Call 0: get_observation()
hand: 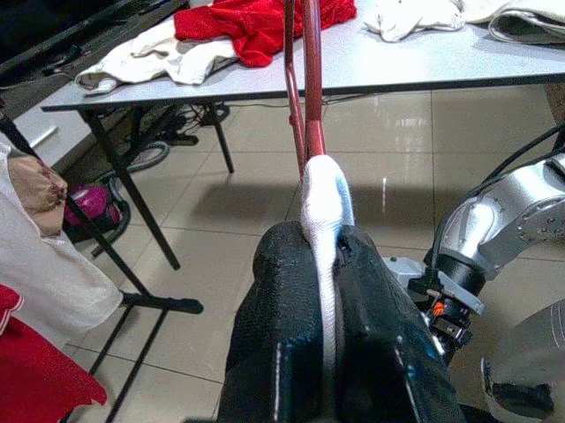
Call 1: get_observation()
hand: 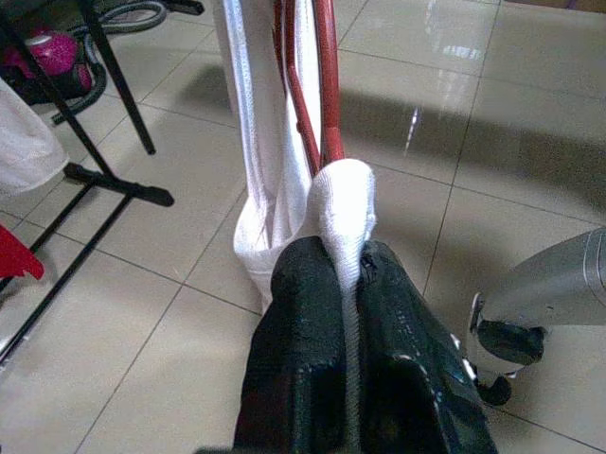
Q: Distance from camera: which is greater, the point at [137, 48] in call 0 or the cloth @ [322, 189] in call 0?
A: The point at [137, 48] in call 0
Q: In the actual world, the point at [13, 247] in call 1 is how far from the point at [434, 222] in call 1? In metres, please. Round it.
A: About 0.98 m
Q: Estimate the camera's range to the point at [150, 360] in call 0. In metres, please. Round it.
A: About 1.08 m
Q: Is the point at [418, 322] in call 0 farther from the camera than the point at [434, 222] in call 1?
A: Nope
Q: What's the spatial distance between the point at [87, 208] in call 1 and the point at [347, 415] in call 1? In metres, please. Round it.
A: About 1.20 m
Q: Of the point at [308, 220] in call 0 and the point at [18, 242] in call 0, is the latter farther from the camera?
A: Yep
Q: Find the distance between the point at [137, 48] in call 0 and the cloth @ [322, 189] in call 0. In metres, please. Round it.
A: About 0.94 m
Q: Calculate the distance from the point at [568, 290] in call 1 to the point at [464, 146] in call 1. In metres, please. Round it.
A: About 0.86 m
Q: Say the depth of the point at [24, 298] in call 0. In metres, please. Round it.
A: About 0.81 m
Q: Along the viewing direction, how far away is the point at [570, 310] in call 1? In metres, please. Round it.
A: About 0.43 m
